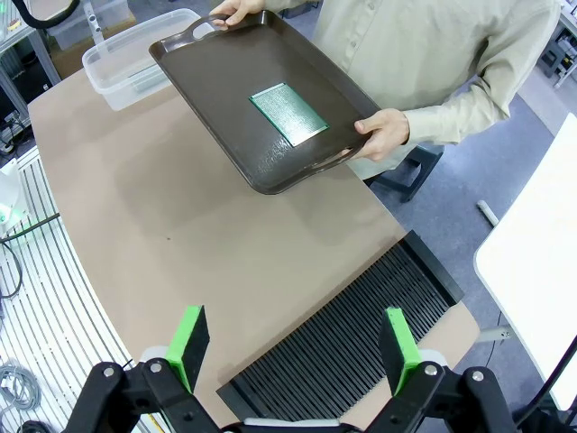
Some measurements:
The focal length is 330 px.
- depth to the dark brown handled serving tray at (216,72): 54.2 cm
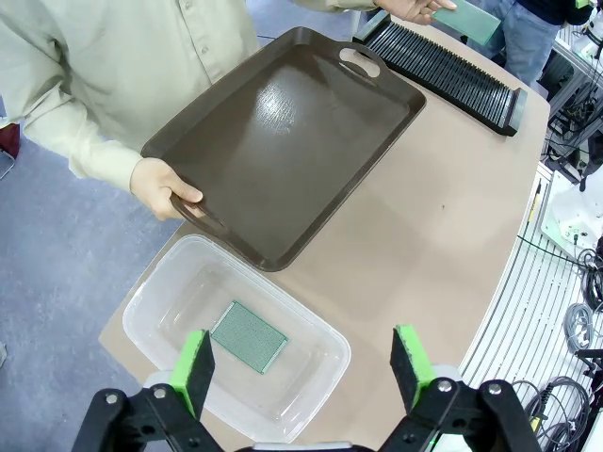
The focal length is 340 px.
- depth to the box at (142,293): 49.8 cm
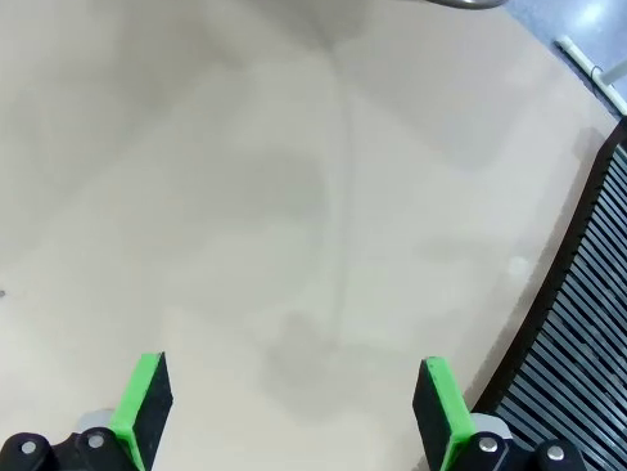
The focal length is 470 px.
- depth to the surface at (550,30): 151.0 cm
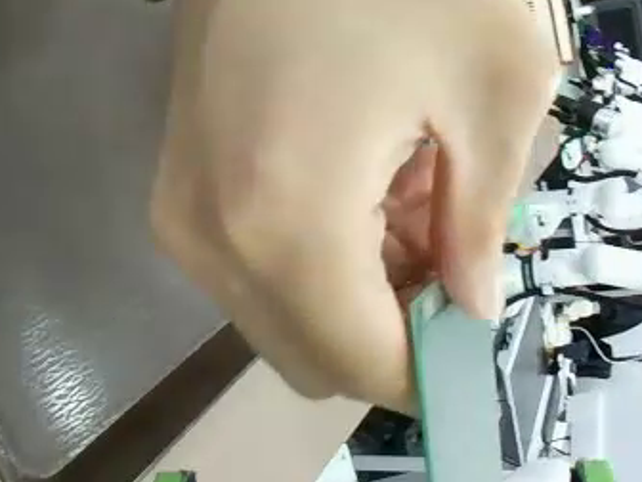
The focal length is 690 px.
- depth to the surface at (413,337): 15.2 cm
